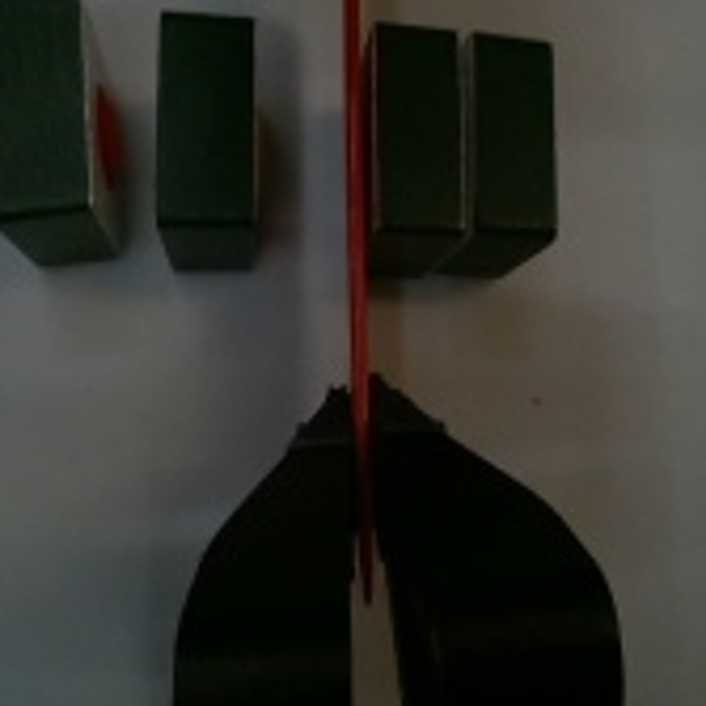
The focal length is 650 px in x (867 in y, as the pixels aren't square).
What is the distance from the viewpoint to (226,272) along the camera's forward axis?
0.482 ft

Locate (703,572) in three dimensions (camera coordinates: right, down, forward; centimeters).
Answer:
(8.3, 3.9, 15.4)

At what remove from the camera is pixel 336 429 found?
0.386ft

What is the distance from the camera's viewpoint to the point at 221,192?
11.5cm

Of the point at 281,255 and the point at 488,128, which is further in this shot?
the point at 281,255

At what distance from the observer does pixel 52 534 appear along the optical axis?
0.138 m

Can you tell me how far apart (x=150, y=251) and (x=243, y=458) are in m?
0.041

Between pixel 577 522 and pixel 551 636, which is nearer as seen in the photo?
pixel 551 636

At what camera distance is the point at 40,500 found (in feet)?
0.454

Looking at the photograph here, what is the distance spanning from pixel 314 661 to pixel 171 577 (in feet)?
0.253

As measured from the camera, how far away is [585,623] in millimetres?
74

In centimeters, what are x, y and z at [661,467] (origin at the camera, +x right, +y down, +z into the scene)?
(7.3, 2.0, 15.6)

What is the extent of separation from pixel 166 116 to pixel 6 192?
0.095 feet

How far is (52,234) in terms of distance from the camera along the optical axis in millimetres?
121

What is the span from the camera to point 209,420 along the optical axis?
0.144 meters

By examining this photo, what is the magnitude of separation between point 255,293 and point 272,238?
0.034 ft

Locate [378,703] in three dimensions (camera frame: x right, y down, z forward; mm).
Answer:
(5, 57, 142)

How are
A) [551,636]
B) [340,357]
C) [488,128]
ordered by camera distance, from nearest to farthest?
[551,636]
[488,128]
[340,357]

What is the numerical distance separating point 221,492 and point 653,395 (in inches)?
4.05

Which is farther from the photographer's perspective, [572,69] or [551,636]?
[572,69]

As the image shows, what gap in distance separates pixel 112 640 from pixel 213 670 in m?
0.077

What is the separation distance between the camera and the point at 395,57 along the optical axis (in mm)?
121

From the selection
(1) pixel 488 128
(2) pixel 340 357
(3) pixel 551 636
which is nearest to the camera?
(3) pixel 551 636
